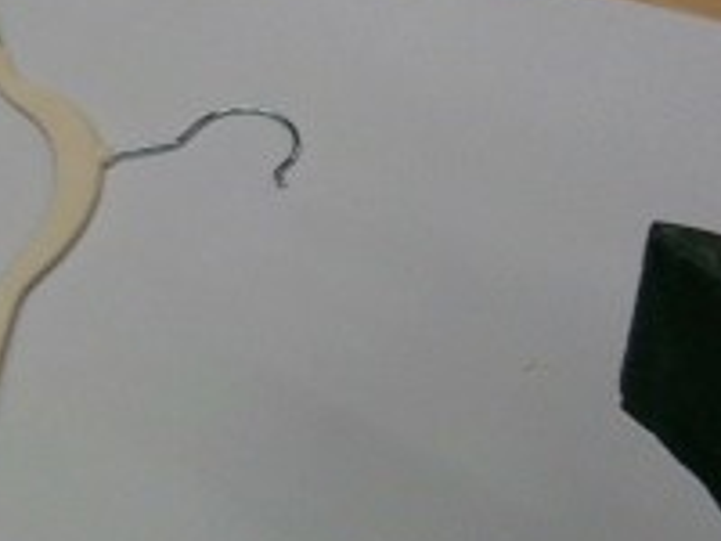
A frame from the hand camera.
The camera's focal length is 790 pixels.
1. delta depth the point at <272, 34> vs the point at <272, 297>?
Just about 10.4 centimeters.
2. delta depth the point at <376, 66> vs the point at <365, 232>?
Just about 6.6 centimeters.
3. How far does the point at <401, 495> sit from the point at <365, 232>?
approx 9.9 centimeters
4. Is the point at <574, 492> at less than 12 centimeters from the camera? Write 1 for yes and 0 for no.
0
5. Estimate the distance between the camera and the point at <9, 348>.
Maybe 24.6 centimeters.
